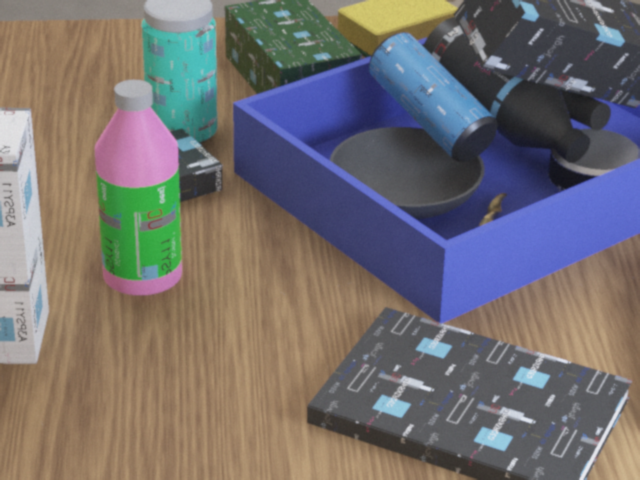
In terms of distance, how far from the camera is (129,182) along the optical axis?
1310 millimetres

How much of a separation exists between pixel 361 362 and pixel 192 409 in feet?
0.450

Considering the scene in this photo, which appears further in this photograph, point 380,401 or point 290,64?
point 290,64

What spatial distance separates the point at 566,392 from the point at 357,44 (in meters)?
0.621

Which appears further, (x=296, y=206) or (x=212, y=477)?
(x=296, y=206)

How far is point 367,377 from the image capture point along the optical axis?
125.6 cm

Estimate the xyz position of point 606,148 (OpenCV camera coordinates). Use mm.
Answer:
(268, -86, 1517)

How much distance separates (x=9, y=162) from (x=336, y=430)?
0.315 m

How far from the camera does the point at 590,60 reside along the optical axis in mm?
1490

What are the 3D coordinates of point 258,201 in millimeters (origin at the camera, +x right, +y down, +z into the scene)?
(-57, -36, 1499)

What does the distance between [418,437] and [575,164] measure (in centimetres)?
39.9

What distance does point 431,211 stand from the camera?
4.704 ft

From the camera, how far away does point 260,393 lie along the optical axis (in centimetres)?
126.4

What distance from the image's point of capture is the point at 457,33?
155.6cm

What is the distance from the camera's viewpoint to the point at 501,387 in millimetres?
1248

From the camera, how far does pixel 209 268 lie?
140.7cm
